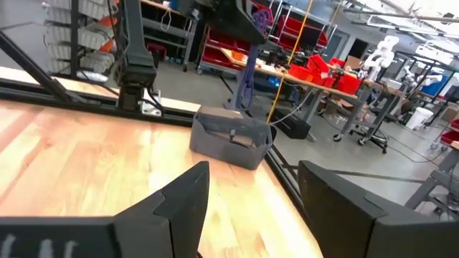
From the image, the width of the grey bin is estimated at 18 cm.
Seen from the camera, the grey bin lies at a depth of 59 cm.
